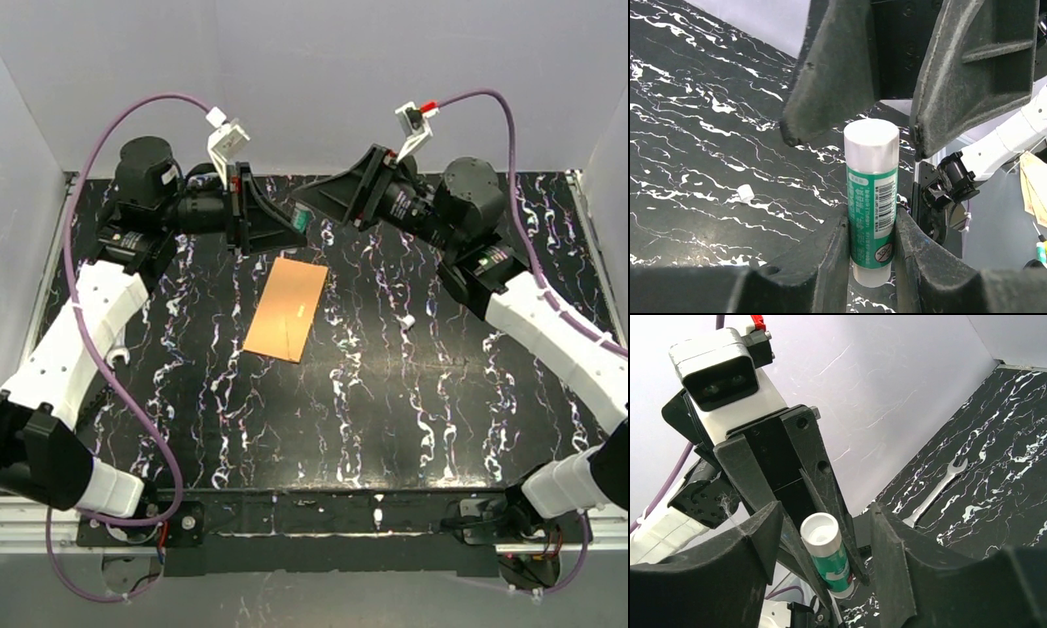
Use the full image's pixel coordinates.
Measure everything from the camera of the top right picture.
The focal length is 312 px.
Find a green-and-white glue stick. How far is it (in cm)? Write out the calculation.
Location: (871, 199)
Opposite edges: (848, 203), (896, 203)
Apparent span = 896 - 848 = 48 px
True span ≈ 1.8 cm
Distance = focal length × true span / apparent span = 312 × 1.8 / 48 = 11.7 cm
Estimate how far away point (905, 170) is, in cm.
71.3
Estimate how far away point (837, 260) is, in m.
0.093
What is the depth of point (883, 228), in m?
0.122
